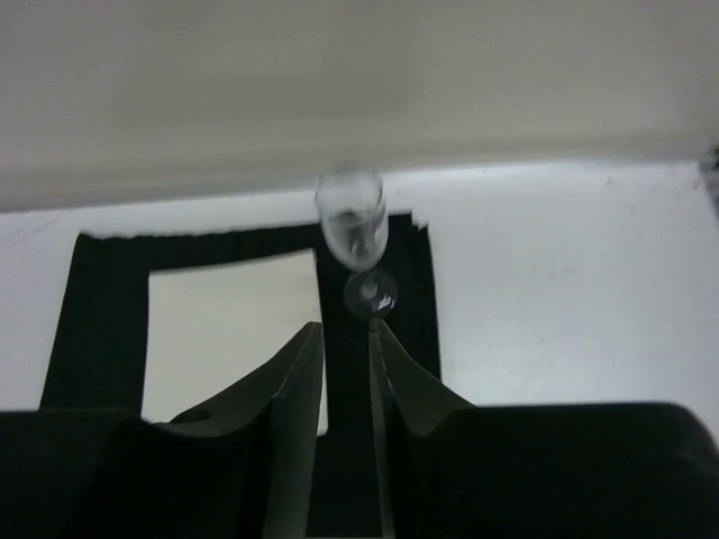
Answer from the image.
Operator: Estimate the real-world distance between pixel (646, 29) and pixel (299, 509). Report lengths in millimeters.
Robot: 493 millimeters
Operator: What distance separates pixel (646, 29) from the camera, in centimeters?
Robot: The camera is 40.3 centimeters from pixel (646, 29).
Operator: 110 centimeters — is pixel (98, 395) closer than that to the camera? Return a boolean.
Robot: true
